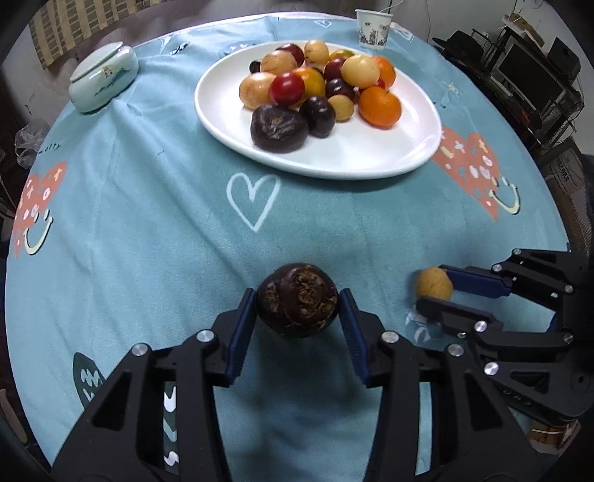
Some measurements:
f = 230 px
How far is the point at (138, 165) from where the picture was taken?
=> That's 172mm.
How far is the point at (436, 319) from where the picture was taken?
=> That's 117mm.
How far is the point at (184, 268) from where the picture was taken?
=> That's 144mm.
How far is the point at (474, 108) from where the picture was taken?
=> That's 255mm.
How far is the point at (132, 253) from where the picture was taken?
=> That's 143mm.
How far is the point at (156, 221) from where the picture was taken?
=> That's 155mm.
